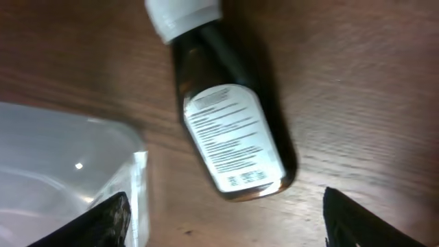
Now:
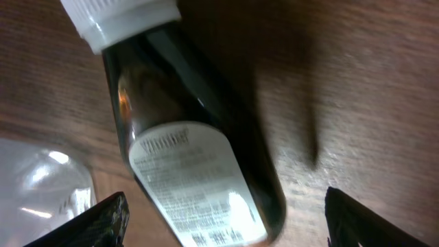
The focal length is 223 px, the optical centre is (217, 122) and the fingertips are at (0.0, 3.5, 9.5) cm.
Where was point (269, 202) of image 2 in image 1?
[284, 148]
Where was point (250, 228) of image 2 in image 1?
[270, 167]
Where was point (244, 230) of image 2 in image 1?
[266, 169]
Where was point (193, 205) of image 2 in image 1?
[229, 149]
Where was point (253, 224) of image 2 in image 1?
[272, 165]
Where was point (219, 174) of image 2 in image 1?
[249, 123]
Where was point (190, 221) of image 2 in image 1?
[225, 163]
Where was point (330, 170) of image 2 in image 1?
[334, 136]
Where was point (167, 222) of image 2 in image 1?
[207, 166]
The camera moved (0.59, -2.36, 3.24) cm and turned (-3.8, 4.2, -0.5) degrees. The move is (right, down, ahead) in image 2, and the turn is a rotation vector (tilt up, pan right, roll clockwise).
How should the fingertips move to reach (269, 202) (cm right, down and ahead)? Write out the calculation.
In image 1: (284, 148)
Lens distortion: small
Corrected for the turn = (284, 148) rotated by (3.8, -4.2, 0.5) degrees = (266, 133)
Parallax in y = 133 - 202 = -69 px
Pixels from centre = 133 - 122 = 11 px
Depth = (focal length * move down - pixels from centre * move ahead) / parallax = (223 * (-2.36) - 11 * 3.24) / (-69) = (-526.28 - 35.64) / (-69) = -561.92 / (-69) = 8.1 cm
Right of the camera = (x - centre x) * depth / focal length = (269 - 217) * 8.1 / 223 = 1.9 cm
Down from the camera = (y - centre y) * depth / focal length = (202 - 122) * 8.1 / 223 = 2.9 cm
Offset = (right, down, depth) - fingertips = (1.9, 2.9, 8.1) - (0.0, 3.5, 9.5) = (1.9, -0.6, -1.4) cm
Between the fingers? maybe
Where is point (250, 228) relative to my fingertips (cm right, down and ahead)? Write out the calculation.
In image 1: (270, 167)
Lens distortion: small
Corrected for the turn = (270, 167) rotated by (3.8, -4.2, 0.5) degrees = (252, 152)
Parallax in y = 152 - 228 = -76 px
Pixels from centre = 152 - 122 = 30 px
Depth = (focal length * move down - pixels from centre * move ahead) / parallax = (223 * (-2.36) - 30 * 3.24) / (-76) = (-526.28 - 97.2) / (-76) = -623.48 / (-76) = 8.2 cm
Right of the camera = (x - centre x) * depth / focal length = (250 - 217) * 8.2 / 223 = 1.2 cm
Down from the camera = (y - centre y) * depth / focal length = (228 - 122) * 8.2 / 223 = 3.9 cm
Offset = (right, down, depth) - fingertips = (1.2, 3.9, 8.2) - (0.0, 3.5, 9.5) = (1.2, 0.4, -1.3) cm
Between the fingers? yes
